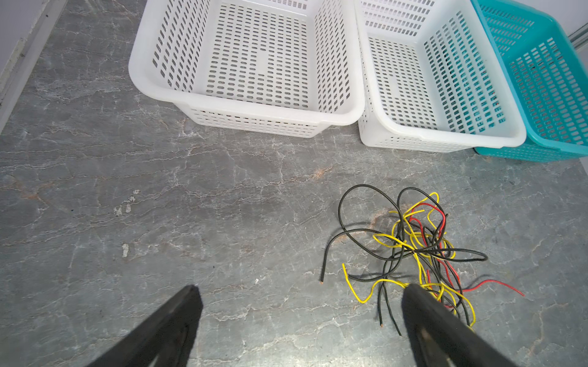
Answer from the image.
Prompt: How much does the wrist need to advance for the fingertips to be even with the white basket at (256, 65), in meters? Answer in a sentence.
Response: The approach-axis offset between the TCP and the white basket at (256, 65) is 0.355 meters.

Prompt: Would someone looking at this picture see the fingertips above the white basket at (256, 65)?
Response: No.

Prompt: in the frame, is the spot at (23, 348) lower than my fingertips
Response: Yes.

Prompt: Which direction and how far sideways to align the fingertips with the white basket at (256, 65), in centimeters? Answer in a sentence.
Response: Lining my fingers up with the white basket at (256, 65) takes a sideways move of 6.9 centimeters left.

